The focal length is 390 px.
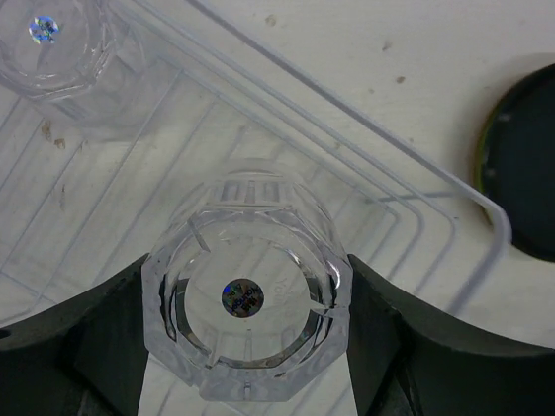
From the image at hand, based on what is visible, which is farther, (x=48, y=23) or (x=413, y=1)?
(x=413, y=1)

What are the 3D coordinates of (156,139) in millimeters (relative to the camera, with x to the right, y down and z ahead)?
(-90, -51, 286)

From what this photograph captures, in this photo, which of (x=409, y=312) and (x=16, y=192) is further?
(x=16, y=192)

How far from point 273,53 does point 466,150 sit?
0.17 m

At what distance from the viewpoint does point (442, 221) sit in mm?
316

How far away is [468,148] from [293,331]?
0.26 metres

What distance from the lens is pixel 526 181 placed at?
0.970ft

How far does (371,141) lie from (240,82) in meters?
0.11

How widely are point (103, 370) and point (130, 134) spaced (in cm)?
22.9

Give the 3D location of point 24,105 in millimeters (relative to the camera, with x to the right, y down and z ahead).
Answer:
(-184, -75, 275)

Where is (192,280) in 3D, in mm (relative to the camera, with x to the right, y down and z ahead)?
(-26, 22, 115)

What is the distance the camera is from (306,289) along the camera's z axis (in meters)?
0.12

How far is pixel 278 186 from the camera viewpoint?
14.3 cm

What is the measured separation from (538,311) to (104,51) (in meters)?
0.38

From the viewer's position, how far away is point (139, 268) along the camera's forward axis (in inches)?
4.72

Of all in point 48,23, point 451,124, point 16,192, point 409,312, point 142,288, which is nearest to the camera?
point 409,312

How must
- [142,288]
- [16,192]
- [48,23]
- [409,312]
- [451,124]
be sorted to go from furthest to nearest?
1. [451,124]
2. [16,192]
3. [48,23]
4. [142,288]
5. [409,312]

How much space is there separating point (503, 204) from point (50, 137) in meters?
0.34

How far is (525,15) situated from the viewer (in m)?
0.30

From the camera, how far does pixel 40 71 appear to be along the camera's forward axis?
0.17 metres

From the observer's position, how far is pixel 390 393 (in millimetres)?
86

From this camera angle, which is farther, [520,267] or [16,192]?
[520,267]

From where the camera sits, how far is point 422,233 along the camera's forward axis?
0.32 metres
